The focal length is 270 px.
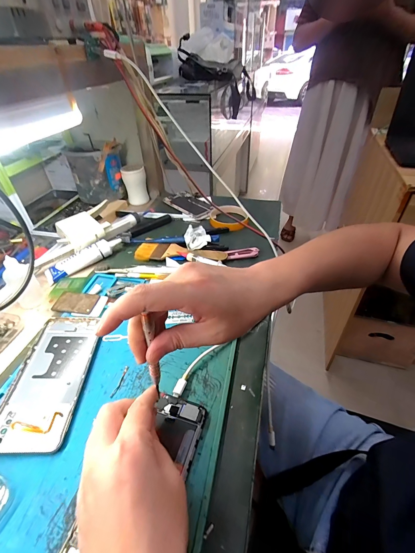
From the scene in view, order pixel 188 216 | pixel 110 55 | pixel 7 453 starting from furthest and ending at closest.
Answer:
pixel 188 216, pixel 110 55, pixel 7 453

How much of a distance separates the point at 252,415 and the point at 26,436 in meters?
0.217

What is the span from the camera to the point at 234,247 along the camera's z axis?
0.519 metres

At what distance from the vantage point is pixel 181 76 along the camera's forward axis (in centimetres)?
141.6

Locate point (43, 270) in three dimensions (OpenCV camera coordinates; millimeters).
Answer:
(-279, -11, 464)

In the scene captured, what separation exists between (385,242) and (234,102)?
54.19 inches

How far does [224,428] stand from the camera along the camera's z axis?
27.0 cm

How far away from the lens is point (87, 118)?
60.8 cm

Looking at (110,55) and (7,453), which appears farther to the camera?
(110,55)

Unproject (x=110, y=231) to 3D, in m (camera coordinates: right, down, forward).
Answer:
(-0.185, -0.086, 0.521)

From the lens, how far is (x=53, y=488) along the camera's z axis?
236 millimetres

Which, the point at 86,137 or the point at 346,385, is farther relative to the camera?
the point at 346,385

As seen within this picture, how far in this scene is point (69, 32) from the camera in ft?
1.230

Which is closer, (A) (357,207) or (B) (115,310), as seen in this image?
(B) (115,310)

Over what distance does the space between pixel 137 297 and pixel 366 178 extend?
44.37 inches

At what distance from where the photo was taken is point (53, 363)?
32.4cm

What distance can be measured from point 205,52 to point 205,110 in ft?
2.518

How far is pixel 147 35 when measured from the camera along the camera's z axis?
2209 millimetres

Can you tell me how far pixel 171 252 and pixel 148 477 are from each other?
35.7 cm

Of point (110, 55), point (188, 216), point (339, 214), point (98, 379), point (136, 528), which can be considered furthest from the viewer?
point (339, 214)

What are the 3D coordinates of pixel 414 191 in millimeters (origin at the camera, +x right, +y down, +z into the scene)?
(482, -197, 635)

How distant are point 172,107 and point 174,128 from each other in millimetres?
86

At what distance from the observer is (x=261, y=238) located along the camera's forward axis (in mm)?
498
